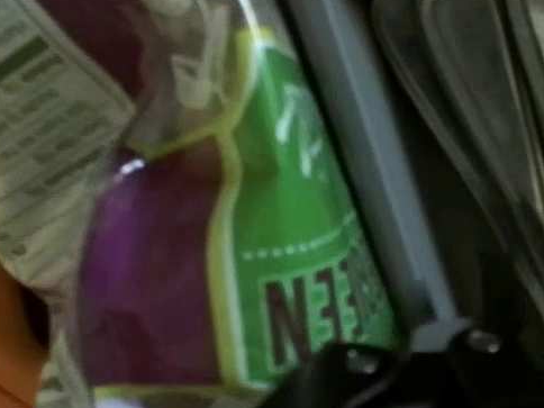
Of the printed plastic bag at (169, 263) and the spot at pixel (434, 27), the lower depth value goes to the printed plastic bag at (169, 263).
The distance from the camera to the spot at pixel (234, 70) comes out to 12.2 centimetres.
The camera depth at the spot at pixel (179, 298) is 12.6 centimetres.
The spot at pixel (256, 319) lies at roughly 12.3 centimetres from the camera.
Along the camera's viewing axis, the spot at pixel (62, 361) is 13.6 centimetres out.
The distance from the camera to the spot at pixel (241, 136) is 12.4 centimetres.
